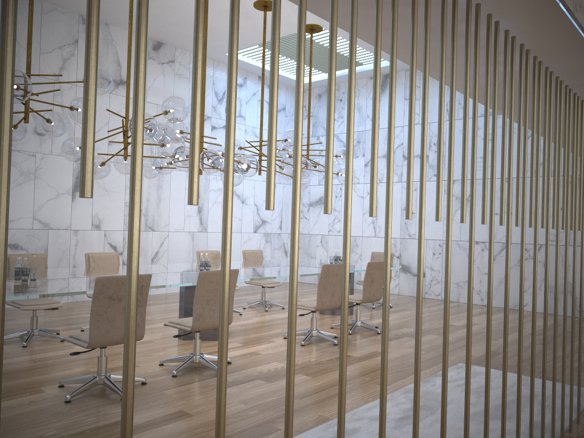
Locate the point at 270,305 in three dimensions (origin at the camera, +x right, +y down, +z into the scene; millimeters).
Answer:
(-392, 1554, 9039)

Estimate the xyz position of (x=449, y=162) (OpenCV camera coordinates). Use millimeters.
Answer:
(642, -232, 2068)

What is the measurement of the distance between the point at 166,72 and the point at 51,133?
5.14 meters

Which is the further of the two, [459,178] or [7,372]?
[459,178]

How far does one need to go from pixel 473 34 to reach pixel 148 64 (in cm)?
825

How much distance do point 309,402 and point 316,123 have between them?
9648mm

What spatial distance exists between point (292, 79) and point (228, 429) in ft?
32.8

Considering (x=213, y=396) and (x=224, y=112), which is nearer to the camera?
(x=213, y=396)

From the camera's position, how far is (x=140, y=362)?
5138 millimetres

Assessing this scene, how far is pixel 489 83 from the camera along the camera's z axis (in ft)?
7.73

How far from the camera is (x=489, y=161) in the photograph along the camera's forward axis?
998 cm

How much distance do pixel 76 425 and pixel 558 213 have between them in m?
3.57

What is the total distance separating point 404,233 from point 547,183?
8086 millimetres

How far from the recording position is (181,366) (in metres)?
4.77

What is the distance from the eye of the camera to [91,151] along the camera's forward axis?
91 cm

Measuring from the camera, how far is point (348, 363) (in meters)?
5.37

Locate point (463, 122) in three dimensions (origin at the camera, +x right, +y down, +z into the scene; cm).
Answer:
(74, -41, 218)

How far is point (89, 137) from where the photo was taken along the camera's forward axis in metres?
0.91

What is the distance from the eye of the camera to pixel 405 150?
1122 cm

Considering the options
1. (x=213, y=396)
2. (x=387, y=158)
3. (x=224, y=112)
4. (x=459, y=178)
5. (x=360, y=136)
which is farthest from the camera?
(x=360, y=136)

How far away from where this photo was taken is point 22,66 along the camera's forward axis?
8.08 m

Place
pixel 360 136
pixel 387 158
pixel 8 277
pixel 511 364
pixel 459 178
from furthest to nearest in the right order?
pixel 360 136 > pixel 459 178 > pixel 511 364 > pixel 8 277 > pixel 387 158

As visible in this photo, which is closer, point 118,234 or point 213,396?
point 213,396
